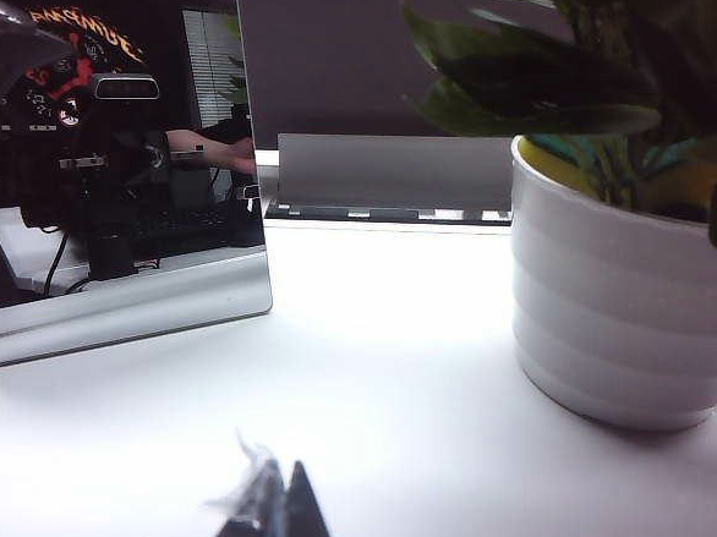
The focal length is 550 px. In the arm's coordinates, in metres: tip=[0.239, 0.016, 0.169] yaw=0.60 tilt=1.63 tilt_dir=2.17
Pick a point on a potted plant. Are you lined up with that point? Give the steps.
Potted plant: at (613, 321)
Spot straight below the gripper: below the image
Error right in the image ~ 0.138 m
Error up in the image ~ 0.158 m
Image right, in the arm's axes = (cos(yaw), sin(yaw)) = (cos(0.60), sin(0.60)) = (0.825, 0.565)
Image up, in the arm's axes = (-sin(yaw), cos(yaw)) = (-0.565, 0.825)
Move = error right * image right + error up * image up = 0.138 * (0.825, 0.565) + 0.158 * (-0.565, 0.825) = (0.025, 0.208) m
New position = tip + move = (0.239, 0.016) + (0.025, 0.208) = (0.264, 0.224) m
Distance to move = sqrt(0.025**2 + 0.208**2) = 0.209 m
Lined up (within 0.02 m)? 0.209 >= 0.02, so no
